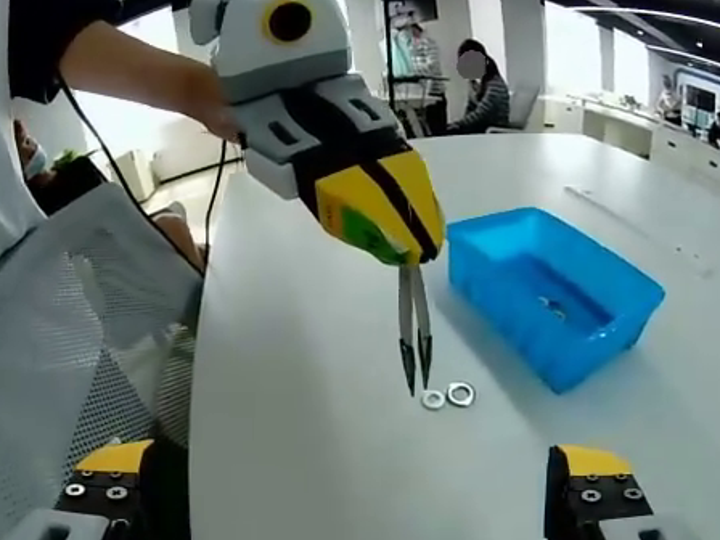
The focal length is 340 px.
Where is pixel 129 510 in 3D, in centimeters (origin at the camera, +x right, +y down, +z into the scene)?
(-5.6, 5.6, 5.1)

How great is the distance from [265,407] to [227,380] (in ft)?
0.143

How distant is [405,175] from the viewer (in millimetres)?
135

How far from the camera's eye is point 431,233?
0.123m

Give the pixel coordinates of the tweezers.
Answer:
(412, 325)

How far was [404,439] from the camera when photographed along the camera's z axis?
177mm

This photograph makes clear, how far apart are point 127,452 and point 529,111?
2.617 m

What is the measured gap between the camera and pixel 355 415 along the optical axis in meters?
0.195

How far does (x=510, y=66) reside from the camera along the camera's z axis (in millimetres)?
3245

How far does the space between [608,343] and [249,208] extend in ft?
1.679

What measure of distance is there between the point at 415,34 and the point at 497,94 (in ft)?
2.122

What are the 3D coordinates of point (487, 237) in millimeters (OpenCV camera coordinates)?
(118, -32, 299)

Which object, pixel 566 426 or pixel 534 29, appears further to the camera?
pixel 534 29

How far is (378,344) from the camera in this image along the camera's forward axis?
0.805ft

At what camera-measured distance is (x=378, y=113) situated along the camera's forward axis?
0.528 feet

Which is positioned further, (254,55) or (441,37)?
(441,37)

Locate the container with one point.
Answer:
(609, 319)

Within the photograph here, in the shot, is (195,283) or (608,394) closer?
(608,394)

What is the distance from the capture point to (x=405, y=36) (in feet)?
5.390
